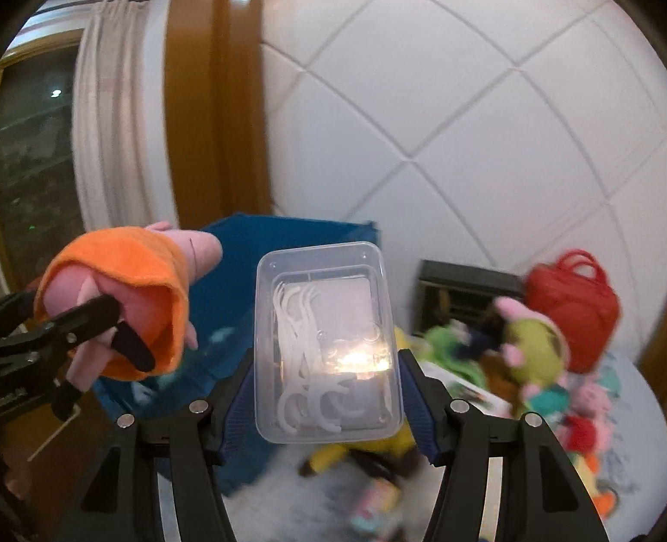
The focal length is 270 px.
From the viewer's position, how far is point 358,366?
10.3cm

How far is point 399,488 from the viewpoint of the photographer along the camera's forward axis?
27.2cm

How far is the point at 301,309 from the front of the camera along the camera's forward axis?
0.117 metres

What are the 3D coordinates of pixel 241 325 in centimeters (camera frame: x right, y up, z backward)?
(-9.5, -5.6, -25.9)

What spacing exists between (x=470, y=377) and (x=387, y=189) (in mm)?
530

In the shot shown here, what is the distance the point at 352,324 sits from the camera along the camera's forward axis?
0.110m

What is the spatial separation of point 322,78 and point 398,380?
802mm

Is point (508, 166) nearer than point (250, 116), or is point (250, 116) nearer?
point (508, 166)

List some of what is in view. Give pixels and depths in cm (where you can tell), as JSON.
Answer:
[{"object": "red bag", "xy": [572, 308]}, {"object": "dark box", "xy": [460, 291], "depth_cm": 56.8}]

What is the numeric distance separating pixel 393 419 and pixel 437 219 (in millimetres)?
663

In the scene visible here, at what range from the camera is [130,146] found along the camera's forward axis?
3.418 feet

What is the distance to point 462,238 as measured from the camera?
66.0 centimetres

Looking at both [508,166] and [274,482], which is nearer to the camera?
[274,482]

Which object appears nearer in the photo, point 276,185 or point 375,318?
point 375,318

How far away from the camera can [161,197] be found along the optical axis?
1175 millimetres

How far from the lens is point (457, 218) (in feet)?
2.124

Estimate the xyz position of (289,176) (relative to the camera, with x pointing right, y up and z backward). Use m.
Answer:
(-0.138, 0.303, -0.806)

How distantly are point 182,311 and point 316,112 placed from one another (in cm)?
73.3
